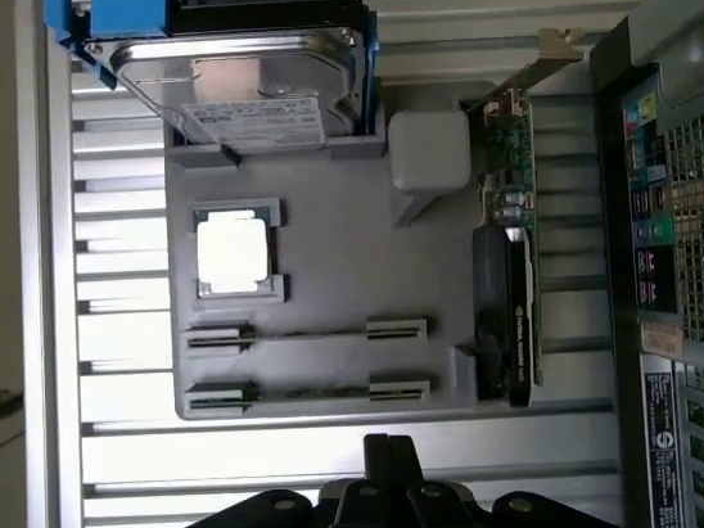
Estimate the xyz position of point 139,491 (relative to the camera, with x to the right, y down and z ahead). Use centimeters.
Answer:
(-13.9, 14.8, 32.7)

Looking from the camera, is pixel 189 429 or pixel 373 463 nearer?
pixel 373 463

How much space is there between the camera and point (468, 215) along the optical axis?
0.321 metres

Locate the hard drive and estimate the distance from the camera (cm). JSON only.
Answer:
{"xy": [240, 81], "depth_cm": 20.5}

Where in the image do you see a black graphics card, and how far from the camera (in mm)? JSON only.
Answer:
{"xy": [506, 292], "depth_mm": 247}

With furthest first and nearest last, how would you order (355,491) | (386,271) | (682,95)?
(386,271), (682,95), (355,491)

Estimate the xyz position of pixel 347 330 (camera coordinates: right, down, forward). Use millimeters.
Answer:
(-3, 42, 319)

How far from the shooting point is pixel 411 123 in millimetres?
184

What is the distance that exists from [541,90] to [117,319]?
0.316 meters

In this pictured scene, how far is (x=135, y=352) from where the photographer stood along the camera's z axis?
1.077ft

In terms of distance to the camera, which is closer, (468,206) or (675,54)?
(675,54)

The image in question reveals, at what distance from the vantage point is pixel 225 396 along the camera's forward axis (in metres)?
0.296

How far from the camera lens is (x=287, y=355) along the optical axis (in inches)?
12.59

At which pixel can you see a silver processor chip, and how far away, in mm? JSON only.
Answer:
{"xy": [235, 253], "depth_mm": 308}

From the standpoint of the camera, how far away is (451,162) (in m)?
0.183

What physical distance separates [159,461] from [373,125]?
0.252 m

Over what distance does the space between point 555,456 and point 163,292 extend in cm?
27.4

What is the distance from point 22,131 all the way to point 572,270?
37.4 centimetres

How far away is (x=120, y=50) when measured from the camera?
0.592 ft

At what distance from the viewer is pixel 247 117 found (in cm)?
24.6
